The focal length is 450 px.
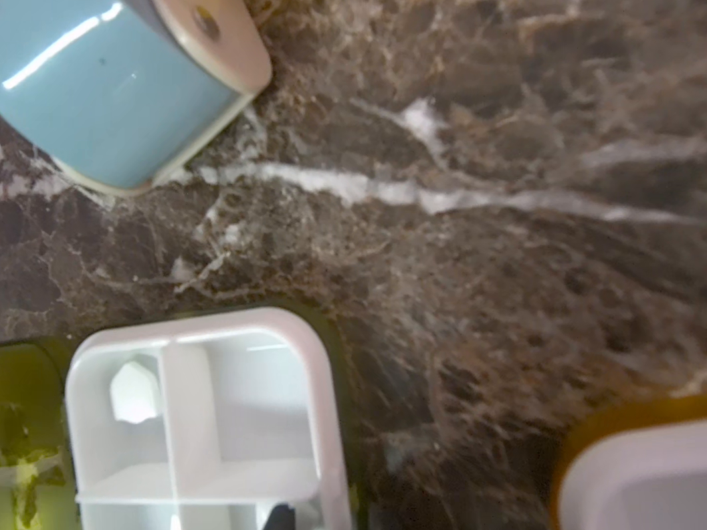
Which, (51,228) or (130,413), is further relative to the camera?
(51,228)

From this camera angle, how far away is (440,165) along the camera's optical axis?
0.304 feet

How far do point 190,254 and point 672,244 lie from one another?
105 millimetres

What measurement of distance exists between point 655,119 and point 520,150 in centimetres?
2.1

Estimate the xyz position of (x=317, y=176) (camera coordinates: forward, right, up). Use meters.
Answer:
(0.103, -0.009, 0.019)

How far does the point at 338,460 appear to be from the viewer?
9.0 cm

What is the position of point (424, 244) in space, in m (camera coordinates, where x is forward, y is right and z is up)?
(0.094, 0.014, 0.004)

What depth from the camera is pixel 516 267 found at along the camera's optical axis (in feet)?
0.29

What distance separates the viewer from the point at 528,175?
3.42 inches

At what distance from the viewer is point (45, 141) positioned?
81 millimetres

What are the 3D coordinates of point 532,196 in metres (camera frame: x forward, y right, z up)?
(0.087, 0.033, 0.012)

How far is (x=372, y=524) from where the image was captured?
86mm

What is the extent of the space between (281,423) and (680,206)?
0.285ft

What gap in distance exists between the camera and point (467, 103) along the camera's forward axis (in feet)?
0.30

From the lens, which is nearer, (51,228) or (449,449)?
(449,449)

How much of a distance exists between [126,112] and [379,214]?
5.3 centimetres

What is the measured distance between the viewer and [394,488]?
3.89 inches

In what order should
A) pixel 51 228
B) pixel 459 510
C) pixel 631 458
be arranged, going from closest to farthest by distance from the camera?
pixel 631 458
pixel 459 510
pixel 51 228

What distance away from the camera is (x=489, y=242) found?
90 mm

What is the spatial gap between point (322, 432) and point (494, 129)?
0.212 ft

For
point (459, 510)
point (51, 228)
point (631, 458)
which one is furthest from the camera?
point (51, 228)

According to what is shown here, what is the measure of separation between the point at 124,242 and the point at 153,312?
0.070 feet

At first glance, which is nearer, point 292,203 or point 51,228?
point 292,203
